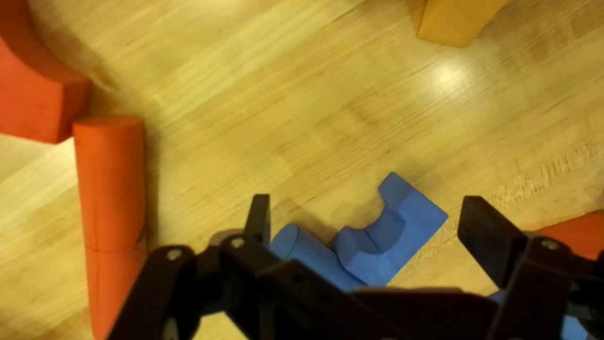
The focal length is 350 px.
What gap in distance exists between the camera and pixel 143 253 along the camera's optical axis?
24.3 cm

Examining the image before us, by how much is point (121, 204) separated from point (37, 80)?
81 millimetres

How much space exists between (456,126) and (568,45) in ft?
0.326

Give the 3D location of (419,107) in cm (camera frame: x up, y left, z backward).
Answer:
(4.7, -8.7, -25.9)

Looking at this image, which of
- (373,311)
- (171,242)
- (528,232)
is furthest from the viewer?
(528,232)

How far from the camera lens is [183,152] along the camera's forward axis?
0.801 feet

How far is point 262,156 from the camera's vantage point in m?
0.254

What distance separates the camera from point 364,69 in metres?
0.243

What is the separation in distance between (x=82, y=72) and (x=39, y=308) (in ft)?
0.614

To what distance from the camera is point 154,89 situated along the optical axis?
0.227 meters

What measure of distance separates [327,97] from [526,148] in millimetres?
174

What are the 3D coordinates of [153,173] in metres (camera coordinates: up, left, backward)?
(-0.002, 0.106, -0.246)

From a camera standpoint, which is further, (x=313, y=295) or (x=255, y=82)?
(x=255, y=82)

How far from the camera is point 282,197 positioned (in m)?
0.268

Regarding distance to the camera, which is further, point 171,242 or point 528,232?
point 528,232

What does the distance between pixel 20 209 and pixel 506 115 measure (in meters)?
0.363

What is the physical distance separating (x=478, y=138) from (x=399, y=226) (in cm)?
9.9

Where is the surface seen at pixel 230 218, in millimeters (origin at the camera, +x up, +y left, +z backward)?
(-37, 56, -268)

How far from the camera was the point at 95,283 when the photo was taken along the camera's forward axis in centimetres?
23.0

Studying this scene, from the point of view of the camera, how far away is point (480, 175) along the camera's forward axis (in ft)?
0.943

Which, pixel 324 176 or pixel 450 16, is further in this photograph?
pixel 324 176

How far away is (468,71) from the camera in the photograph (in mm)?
255

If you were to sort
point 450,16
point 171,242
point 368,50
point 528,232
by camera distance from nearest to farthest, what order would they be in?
point 450,16 → point 368,50 → point 171,242 → point 528,232
